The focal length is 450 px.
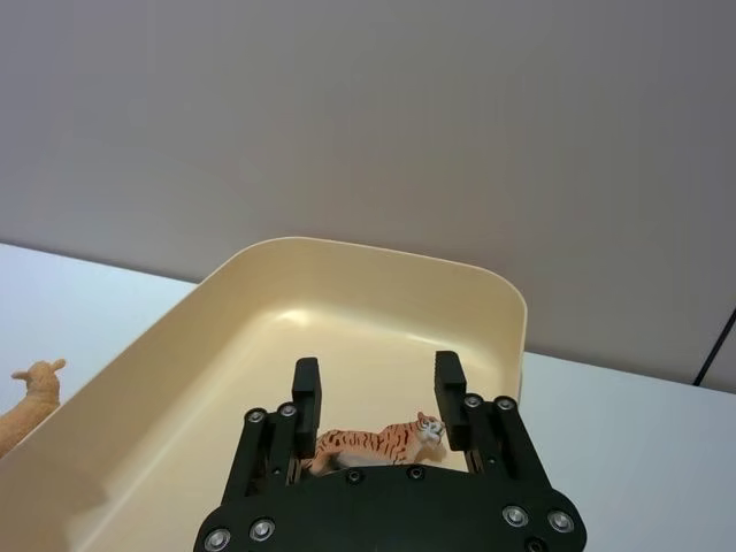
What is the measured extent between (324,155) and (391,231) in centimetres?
8.0

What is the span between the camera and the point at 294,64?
1.027ft

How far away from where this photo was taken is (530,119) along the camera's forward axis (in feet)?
0.910

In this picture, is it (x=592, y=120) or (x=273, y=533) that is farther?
(x=592, y=120)

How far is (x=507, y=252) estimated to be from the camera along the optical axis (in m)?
0.340

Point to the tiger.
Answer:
[374,442]

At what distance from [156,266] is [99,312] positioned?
8.0 centimetres

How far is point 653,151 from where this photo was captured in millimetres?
262

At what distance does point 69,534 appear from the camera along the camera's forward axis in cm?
26.7

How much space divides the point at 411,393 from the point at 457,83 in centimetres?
22.6

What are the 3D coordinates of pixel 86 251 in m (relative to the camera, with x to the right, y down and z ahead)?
(-0.348, -0.031, 0.557)

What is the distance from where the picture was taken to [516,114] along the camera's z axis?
278mm

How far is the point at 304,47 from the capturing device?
0.303 metres

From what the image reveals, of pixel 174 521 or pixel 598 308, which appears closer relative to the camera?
pixel 174 521

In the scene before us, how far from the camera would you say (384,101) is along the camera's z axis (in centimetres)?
30.5

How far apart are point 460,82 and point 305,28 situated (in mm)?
108

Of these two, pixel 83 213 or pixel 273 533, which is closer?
pixel 273 533

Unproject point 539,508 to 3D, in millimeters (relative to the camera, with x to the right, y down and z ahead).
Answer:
(39, 53, 103)
